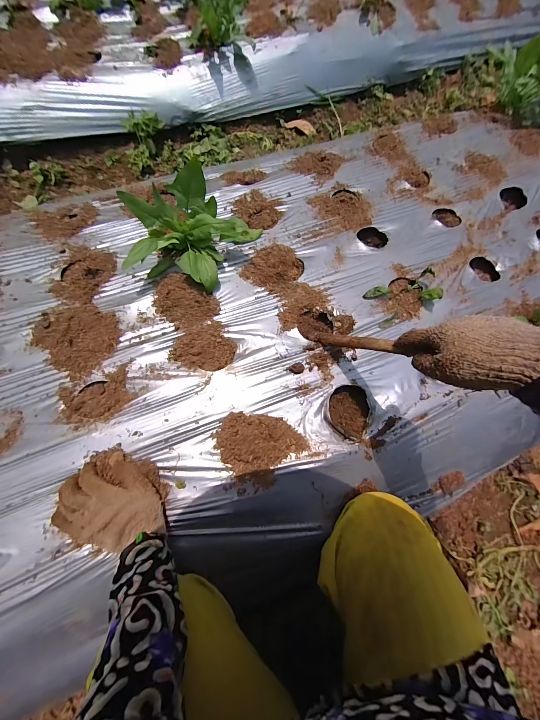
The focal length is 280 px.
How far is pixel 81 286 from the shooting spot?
1.888ft

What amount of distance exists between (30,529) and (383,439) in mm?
571

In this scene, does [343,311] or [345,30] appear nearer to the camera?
[343,311]

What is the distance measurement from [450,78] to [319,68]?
0.621 meters

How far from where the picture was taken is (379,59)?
113.8cm

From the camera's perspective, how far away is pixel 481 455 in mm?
568

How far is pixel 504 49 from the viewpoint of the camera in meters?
0.839

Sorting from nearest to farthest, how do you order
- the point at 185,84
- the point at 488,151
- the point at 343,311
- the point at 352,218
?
the point at 343,311, the point at 352,218, the point at 488,151, the point at 185,84

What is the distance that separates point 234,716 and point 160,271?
2.266 ft

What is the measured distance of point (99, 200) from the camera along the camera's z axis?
2.357 feet

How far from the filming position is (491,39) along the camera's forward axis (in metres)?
1.199

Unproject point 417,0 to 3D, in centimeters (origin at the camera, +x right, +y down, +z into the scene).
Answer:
(59.7, -145.8, 114.4)

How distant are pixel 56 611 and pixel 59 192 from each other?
1.189m

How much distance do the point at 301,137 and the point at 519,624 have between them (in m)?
1.589

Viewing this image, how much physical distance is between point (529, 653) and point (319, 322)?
78.9 cm

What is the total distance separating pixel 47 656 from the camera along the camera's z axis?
15.73 inches

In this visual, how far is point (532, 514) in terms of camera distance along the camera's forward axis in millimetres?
682

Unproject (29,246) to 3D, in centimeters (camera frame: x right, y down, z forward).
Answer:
(-53.1, -25.2, 62.5)

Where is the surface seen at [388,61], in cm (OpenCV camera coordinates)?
(48.5, -121.9, 115.3)

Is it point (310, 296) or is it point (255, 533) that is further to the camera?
point (310, 296)

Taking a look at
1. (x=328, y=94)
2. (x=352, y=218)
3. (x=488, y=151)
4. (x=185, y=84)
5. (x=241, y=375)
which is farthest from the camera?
(x=328, y=94)

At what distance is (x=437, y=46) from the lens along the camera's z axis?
1.173m
